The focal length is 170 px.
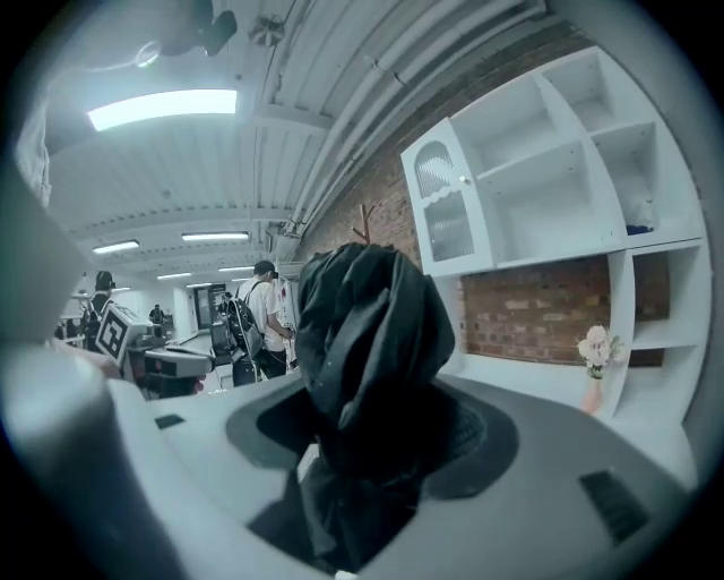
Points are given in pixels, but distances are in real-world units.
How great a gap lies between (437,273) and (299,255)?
3912 mm

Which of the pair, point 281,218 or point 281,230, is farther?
point 281,230

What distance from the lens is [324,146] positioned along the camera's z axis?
1211 mm

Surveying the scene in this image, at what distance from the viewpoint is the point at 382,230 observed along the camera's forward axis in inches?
55.07

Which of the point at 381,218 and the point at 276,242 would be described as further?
the point at 276,242

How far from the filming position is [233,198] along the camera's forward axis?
2104 mm

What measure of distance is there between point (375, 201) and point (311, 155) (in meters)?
1.090

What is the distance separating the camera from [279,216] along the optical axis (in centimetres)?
274.9

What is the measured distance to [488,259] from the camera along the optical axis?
1.593 feet

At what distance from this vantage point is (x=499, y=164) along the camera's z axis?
1.807ft

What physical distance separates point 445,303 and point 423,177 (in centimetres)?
58.0

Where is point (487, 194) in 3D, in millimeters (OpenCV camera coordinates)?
(467, -369, 534)

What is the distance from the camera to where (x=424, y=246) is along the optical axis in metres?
0.700

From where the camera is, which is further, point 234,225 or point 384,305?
point 234,225

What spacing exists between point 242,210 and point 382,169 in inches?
100.10

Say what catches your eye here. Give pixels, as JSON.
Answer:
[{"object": "umbrella", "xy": [369, 340]}]

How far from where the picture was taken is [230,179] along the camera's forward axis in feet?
5.524

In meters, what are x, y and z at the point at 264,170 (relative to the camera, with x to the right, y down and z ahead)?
(-1.296, -1.505, 1.724)
